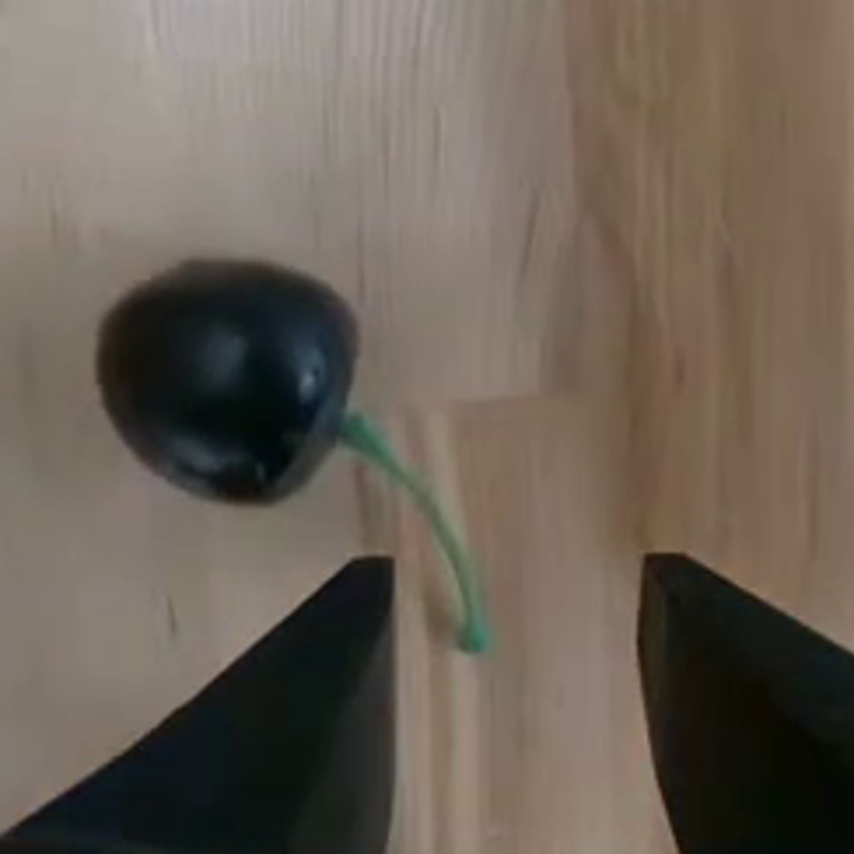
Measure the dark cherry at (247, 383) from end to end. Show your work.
Real span ≈ 2.5 cm
Opposite edges: (99, 383), (351, 383)
Apparent span = 351 − 99 = 252 px
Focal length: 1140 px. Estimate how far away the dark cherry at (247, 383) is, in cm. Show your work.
Distance from the camera = focal length × real span ÷ apparent span = 1140 × 2.5 ÷ 252 = 11.3 cm
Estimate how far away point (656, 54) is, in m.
0.118
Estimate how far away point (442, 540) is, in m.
0.126
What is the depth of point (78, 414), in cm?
12.2
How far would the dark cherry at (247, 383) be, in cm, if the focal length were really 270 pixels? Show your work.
Distance from the camera = focal length × real span ÷ apparent span = 270 × 2.5 ÷ 252 = 2.7 cm
